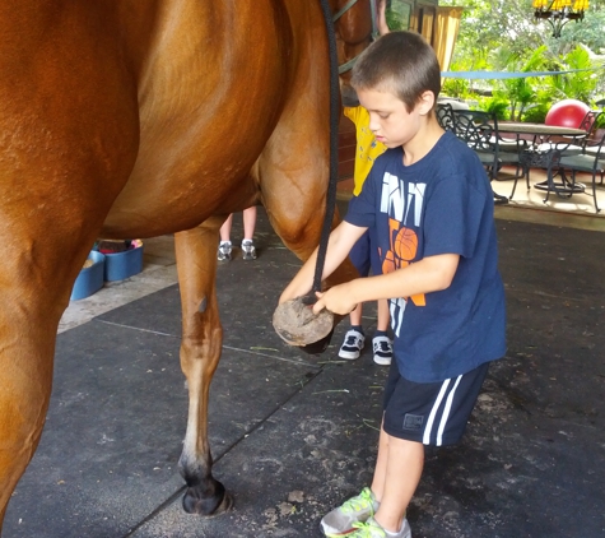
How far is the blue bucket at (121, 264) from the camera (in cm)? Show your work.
Endpoints: (105, 270), (143, 256)
Real size ≈ 26.3 cm
Size in the image = √((143 - 105)² + (270 - 256)²) = 40 px
Focal length ≈ 640 px
Distance from the camera = focal length · real size / size in the image = 640 · 26.3 / 40 = 420.8 cm
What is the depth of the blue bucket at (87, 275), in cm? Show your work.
Endpoints: (97, 251), (71, 300)
Real size ≈ 34.0 cm
Size in the image = √((97 - 71)² + (300 - 251)²) = 55 px
Distance from the camera = focal length · real size / size in the image = 640 · 34.0 / 55 = 395.6 cm
